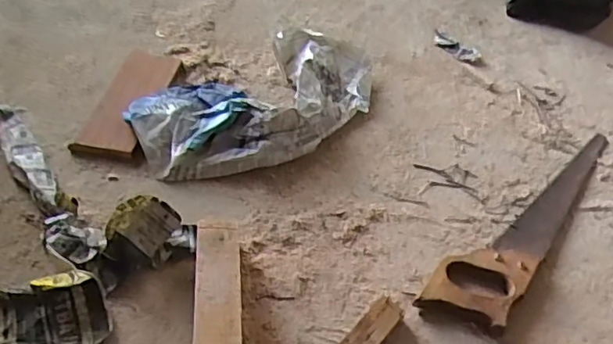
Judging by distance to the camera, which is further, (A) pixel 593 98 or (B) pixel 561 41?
(B) pixel 561 41

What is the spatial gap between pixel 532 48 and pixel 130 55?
26.49 inches

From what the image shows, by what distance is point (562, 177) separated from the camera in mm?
798

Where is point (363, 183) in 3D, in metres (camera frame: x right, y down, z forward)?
(0.075, 0.015, 0.761)

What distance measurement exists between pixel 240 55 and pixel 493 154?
1.340 ft

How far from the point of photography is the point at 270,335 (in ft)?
1.99

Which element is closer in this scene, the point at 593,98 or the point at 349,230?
the point at 349,230

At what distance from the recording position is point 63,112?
2.568 ft

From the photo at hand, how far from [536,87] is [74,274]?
2.401 feet

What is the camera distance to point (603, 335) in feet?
2.11

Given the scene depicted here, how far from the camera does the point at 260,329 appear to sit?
60.9 centimetres

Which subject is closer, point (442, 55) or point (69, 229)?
point (69, 229)

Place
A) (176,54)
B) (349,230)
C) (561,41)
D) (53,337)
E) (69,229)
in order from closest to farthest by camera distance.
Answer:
(53,337) < (69,229) < (349,230) < (176,54) < (561,41)

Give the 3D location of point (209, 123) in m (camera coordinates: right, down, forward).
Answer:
(-0.123, -0.062, 0.737)

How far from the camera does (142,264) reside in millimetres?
631

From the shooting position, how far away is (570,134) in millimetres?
866

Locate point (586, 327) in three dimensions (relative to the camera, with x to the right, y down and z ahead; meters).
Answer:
(0.311, 0.172, 0.645)

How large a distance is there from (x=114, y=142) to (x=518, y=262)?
0.51 meters

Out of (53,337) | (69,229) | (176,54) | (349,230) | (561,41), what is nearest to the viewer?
(53,337)

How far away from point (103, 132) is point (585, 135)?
68.8 cm

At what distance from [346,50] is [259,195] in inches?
11.83

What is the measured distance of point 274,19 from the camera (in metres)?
0.97

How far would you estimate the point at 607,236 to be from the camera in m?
0.74
